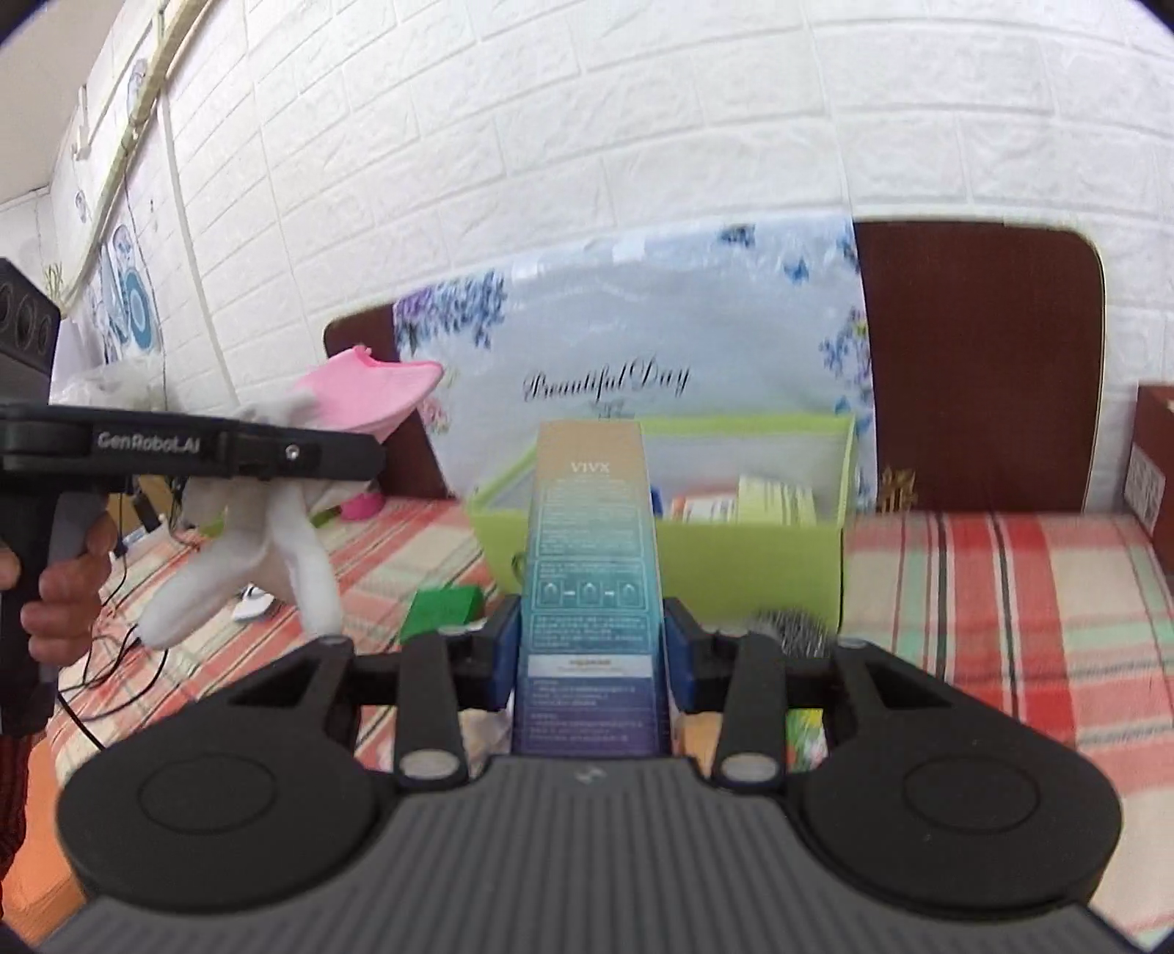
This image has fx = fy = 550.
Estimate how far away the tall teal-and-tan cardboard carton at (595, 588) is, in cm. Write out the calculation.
Physical size: about 3.5 cm
Edge pixels: (522, 588), (660, 588)
Size in pixels = 660 - 522 = 138 px
Depth = focal length * physical size / size in pixels = 550 * 3.5 / 138 = 13.9 cm
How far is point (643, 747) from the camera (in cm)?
10.5
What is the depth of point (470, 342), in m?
0.54
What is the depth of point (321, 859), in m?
0.04
